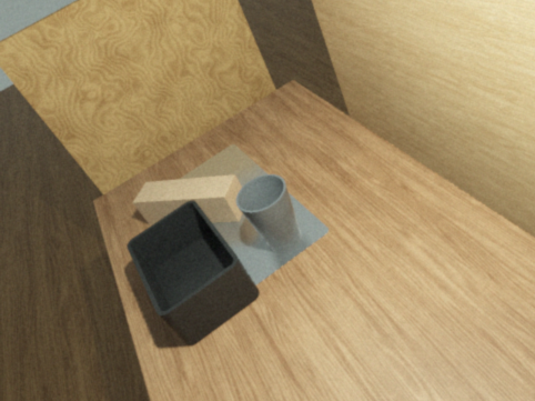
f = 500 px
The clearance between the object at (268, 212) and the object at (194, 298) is 49 millimeters.
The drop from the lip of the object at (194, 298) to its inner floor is 81 millimeters.
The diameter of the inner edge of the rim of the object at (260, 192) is 80 millimeters.
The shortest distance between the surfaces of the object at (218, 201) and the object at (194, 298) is 24 millimeters.
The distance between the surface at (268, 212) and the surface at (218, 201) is 184 millimeters.
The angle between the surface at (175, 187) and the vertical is 90 deg.
